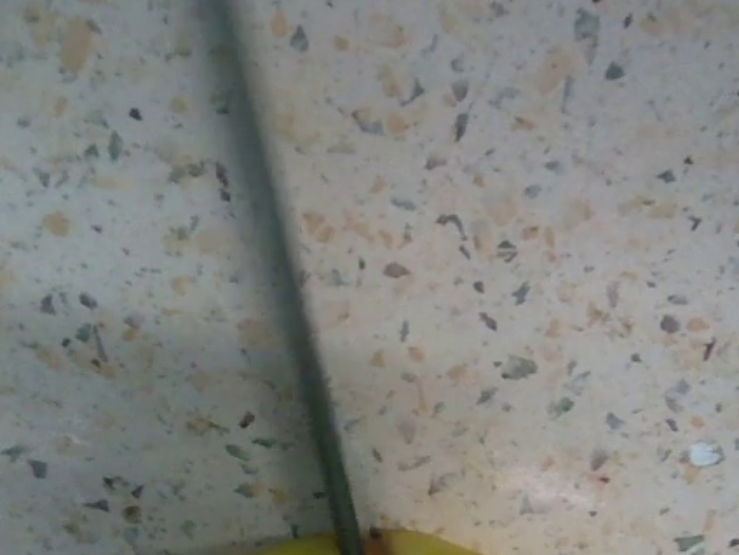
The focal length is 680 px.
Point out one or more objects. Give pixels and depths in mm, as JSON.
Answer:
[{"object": "screwdriver", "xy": [295, 320], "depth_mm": 82}]

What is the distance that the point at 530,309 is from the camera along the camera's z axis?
0.279ft

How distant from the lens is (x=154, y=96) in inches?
2.99

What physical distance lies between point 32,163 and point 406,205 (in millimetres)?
43

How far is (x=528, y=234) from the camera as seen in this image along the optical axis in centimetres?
8.3

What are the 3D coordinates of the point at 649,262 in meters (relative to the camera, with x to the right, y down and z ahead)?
(0.035, -0.002, 0.086)

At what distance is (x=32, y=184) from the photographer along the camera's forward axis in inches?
3.01

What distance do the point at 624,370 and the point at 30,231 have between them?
0.075 m

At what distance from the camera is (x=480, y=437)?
0.287 feet

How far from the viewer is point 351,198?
8.0 cm

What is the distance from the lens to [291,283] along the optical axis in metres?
0.081

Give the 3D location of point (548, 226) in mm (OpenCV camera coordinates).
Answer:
(22, -6, 83)

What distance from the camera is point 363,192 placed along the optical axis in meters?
0.080

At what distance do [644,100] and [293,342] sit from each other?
0.051m
